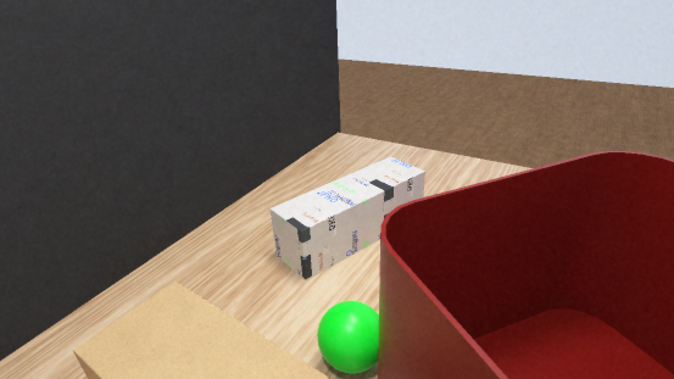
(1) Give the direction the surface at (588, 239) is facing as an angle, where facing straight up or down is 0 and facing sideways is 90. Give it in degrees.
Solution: 90
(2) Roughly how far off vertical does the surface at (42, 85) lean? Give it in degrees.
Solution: 0
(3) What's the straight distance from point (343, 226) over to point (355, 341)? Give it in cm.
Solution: 18.2
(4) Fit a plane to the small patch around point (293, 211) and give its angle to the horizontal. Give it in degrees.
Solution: 0
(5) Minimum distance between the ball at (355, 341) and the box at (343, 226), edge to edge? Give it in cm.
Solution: 9.5
